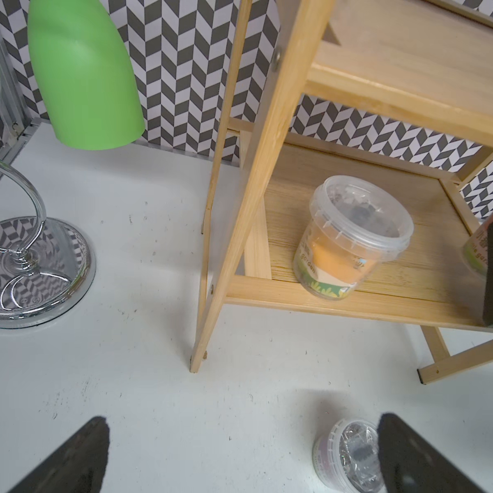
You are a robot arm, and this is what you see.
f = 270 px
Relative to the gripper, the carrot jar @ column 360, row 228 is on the right.
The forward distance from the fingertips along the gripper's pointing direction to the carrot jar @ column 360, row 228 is 9.6cm.
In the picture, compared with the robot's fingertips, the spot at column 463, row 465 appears lower.
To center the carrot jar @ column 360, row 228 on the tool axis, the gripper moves 8.0cm right and 3.0cm up.
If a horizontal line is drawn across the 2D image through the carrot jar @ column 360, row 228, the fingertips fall below it.
